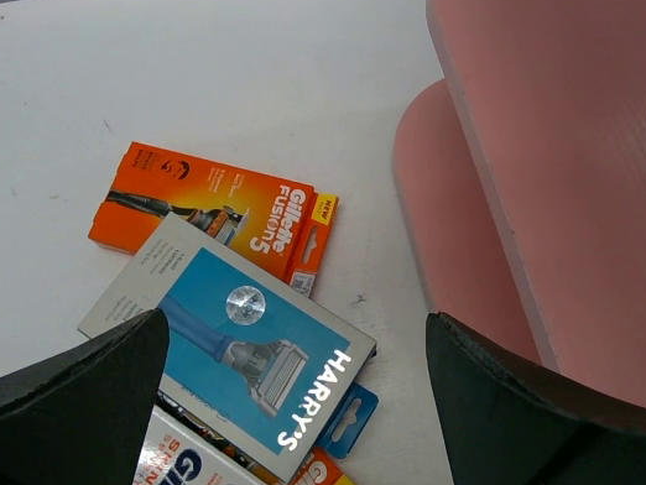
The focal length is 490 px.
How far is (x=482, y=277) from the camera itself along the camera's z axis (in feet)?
1.260

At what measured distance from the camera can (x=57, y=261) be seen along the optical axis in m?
0.429

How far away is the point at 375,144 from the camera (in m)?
0.463

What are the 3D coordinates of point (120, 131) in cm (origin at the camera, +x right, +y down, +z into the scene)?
(-19.9, -10.9, 47.8)

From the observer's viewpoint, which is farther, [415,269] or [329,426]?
[415,269]

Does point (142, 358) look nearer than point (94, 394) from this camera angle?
No

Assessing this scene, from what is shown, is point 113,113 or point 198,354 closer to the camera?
point 198,354

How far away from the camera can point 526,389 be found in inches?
3.37

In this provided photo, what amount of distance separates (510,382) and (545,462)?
1.9cm

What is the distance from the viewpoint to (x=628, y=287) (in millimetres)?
207

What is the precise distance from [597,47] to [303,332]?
9.50 inches

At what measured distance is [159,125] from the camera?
0.479m

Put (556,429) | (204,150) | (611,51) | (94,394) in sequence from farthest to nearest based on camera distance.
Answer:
(204,150)
(611,51)
(94,394)
(556,429)

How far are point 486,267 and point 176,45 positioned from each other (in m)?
0.386

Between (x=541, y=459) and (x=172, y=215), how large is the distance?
13.53 inches

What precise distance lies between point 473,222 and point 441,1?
0.183 meters

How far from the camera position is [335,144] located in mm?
464

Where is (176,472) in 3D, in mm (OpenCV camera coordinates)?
(-100, 156, 320)

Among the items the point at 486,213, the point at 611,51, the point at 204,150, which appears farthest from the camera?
the point at 204,150

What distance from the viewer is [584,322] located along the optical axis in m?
0.202

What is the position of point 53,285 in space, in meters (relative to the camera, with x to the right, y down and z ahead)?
(-0.238, 0.038, 0.421)

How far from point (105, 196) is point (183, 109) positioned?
4.50 inches

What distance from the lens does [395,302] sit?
0.406 meters
